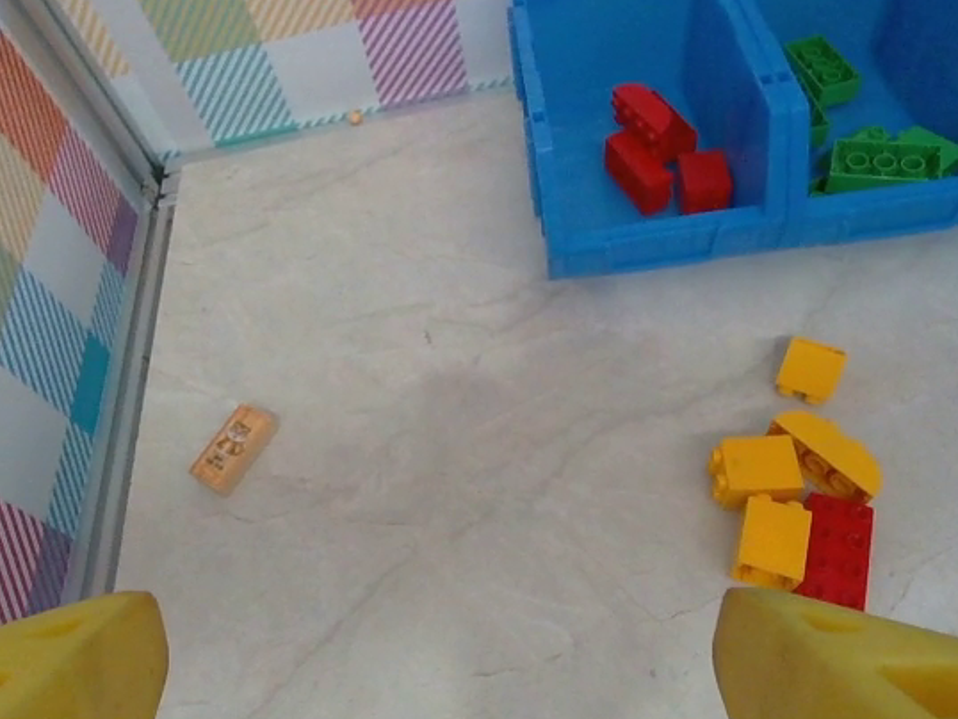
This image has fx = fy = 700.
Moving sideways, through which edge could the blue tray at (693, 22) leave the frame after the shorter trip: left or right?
Right.

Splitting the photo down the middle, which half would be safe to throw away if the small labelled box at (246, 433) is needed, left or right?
Right.

